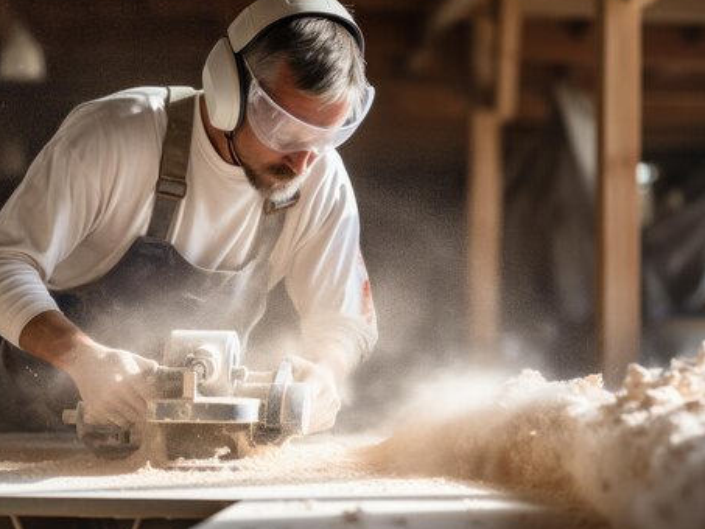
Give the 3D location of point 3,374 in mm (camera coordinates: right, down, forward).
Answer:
(-1030, 324, 3241)

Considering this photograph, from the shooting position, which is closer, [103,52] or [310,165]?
[310,165]

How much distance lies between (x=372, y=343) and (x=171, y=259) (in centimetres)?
67

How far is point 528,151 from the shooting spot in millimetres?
8543

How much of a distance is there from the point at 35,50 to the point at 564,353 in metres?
5.23

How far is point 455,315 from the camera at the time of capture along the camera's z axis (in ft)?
21.2

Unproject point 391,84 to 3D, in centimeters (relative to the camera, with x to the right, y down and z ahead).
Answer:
(28, -132, 811)

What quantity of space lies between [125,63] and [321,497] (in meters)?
1.98

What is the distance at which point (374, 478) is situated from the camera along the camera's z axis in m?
2.47

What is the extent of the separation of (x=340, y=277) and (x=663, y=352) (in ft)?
18.1

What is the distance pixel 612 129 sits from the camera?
14.8 ft

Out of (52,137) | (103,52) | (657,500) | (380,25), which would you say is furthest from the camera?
(380,25)

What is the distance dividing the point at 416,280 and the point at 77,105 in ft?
5.04

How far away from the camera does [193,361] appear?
8.42 ft

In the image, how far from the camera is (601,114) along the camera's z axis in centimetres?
453

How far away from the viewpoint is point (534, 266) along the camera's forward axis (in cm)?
824

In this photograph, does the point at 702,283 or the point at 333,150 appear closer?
the point at 333,150

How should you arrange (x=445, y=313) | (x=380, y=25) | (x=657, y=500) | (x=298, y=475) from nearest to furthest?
(x=657, y=500), (x=298, y=475), (x=445, y=313), (x=380, y=25)

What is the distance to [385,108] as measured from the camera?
312 inches

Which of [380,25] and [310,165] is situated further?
[380,25]

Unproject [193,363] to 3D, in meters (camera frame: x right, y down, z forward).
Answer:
(-0.37, 0.23, 2.56)

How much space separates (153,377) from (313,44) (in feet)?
3.02

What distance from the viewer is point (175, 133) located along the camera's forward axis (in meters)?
3.02
